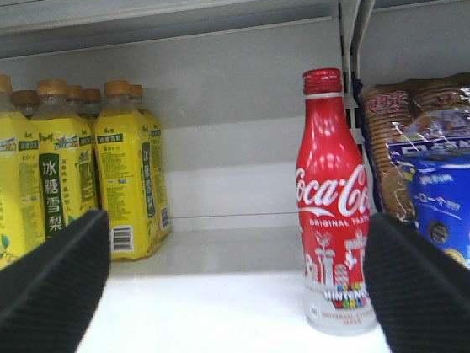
Query: If the coke were moved to the opposite side of the gripper, would it then be to the left of the gripper from the camera's view?
Result: yes
Query: If this photo were flipped top-to-bottom, on which side would the coke appear, right or left?
Result: right
